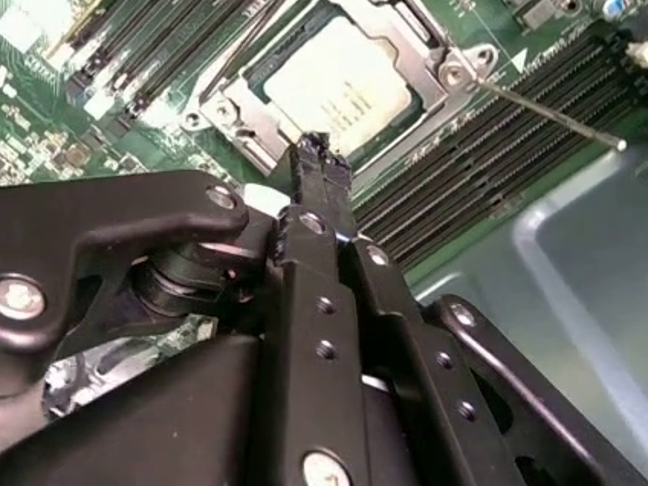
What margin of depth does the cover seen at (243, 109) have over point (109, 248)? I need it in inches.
5.1

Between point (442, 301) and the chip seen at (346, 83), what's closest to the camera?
point (442, 301)

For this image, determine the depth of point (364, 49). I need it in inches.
8.2

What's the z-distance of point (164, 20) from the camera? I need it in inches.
8.0

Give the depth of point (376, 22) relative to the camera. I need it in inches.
8.1

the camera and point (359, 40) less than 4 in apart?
No

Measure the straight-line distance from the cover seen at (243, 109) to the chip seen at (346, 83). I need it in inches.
1.5

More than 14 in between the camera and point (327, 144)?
No

